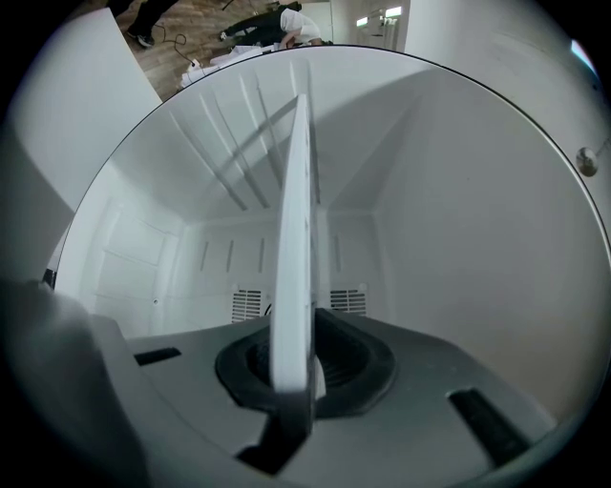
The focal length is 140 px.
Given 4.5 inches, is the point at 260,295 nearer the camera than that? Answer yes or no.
No

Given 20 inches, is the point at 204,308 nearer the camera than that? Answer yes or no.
Yes

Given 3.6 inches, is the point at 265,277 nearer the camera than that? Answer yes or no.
No

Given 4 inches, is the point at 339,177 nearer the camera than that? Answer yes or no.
No

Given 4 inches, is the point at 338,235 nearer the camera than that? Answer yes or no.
No

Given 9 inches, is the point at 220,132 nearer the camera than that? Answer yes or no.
Yes

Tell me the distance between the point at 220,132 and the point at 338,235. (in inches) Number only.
7.7

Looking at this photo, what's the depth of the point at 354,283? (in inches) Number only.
7.2

